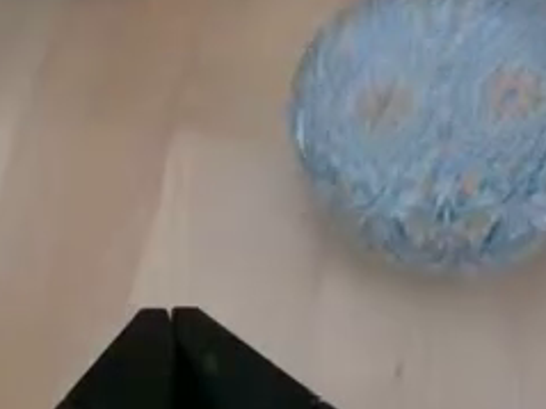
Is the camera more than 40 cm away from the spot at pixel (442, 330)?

No.

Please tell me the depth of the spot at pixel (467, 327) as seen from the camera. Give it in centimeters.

Roughly 17.8 cm.

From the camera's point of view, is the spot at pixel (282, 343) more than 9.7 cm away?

Yes.

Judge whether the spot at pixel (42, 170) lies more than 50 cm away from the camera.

No.

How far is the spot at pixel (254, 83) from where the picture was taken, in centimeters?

Roughly 20.7 cm.

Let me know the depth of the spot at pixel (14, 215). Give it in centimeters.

Roughly 20.4 cm.

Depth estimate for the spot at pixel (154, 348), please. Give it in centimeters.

Roughly 8.7 cm.

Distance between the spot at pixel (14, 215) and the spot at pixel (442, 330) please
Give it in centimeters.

Roughly 11.6 cm.

